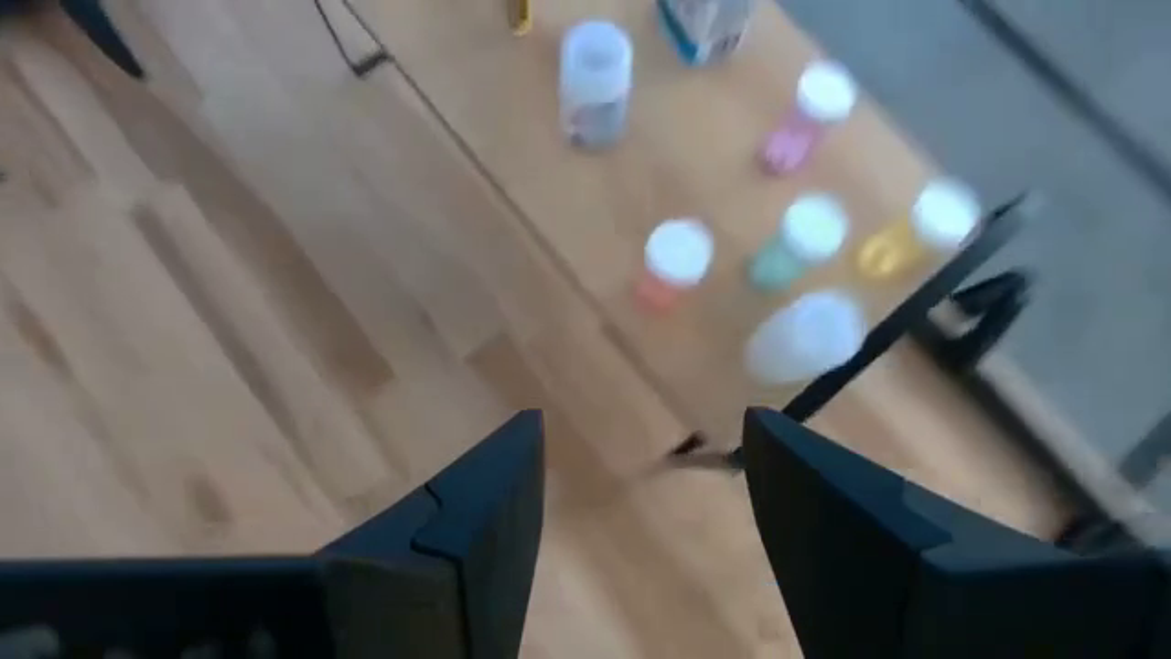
Prompt: Looking at the gripper camera image, is the white cap @ <681, 244> narrower than 0.01 meters? Yes or no?
Response: no

Prompt: At a 0.07 meters opening, is the white bottle @ <811, 335> narrow enough for the gripper fingers? Yes or no?
Response: yes

Prompt: How far should the white bottle @ <811, 335> move left/right, up/down and forward/back, in the camera's frame, to reach where the white cap @ <681, 244> is? Roughly is fine.
Response: 0.05 meters to the left, 0.04 meters up, 0.00 meters forward

